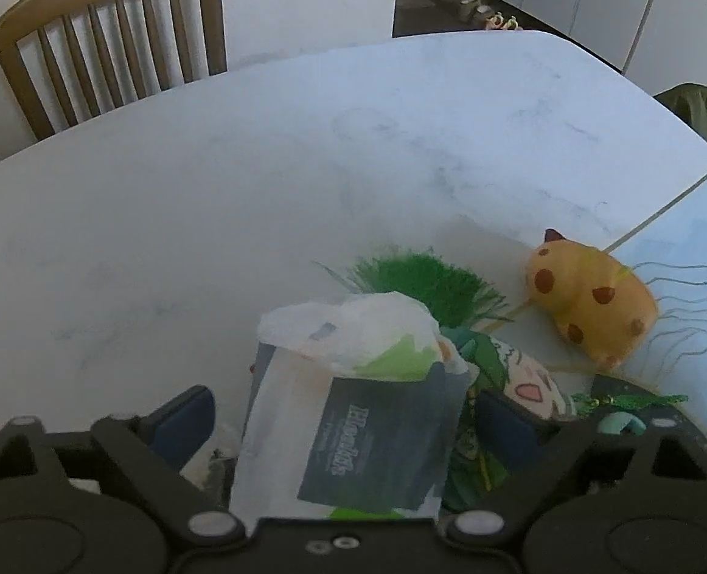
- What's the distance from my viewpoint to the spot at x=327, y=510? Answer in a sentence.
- The distance between the lens and the spot at x=327, y=510 is 119 mm.
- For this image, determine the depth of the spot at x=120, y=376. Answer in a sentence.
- The distance between the lens and the spot at x=120, y=376 is 197 mm.
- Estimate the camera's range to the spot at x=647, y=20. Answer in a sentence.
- The spot at x=647, y=20 has a depth from the camera of 1356 mm.
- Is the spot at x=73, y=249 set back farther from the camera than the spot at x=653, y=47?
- No
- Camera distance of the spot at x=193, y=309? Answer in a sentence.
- The estimated depth of the spot at x=193, y=309 from the camera is 221 mm.
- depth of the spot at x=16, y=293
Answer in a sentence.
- The distance between the lens and the spot at x=16, y=293 is 218 mm.
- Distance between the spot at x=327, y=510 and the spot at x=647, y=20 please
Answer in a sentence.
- The distance of the spot at x=327, y=510 from the spot at x=647, y=20 is about 2112 mm.
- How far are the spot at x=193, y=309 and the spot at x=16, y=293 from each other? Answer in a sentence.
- The spot at x=16, y=293 lies at a distance from the spot at x=193, y=309 of about 121 mm.
